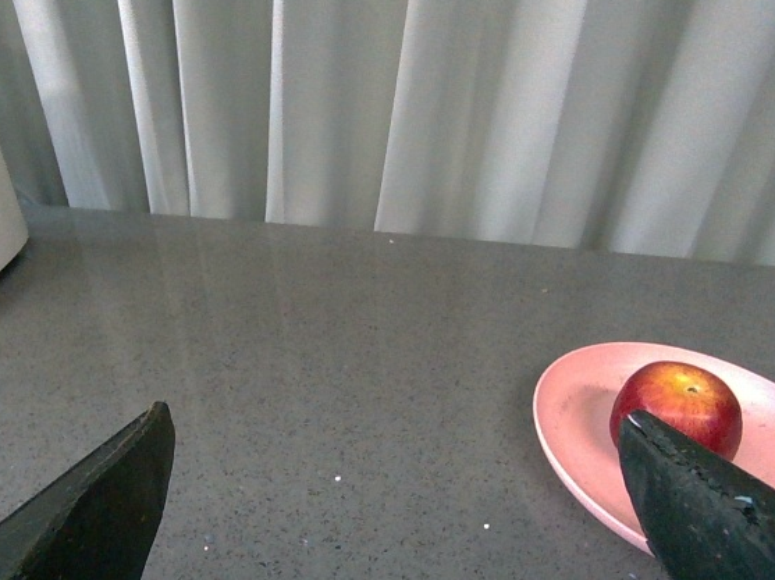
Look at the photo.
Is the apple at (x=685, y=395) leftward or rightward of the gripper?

right

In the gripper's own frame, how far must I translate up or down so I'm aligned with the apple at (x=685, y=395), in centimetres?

down by 16.3

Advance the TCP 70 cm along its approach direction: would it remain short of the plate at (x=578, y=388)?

no

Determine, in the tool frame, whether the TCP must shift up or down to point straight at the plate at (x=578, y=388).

down

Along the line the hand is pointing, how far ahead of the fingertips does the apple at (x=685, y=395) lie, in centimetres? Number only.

21.0

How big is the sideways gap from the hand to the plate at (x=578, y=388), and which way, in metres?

right by 0.194

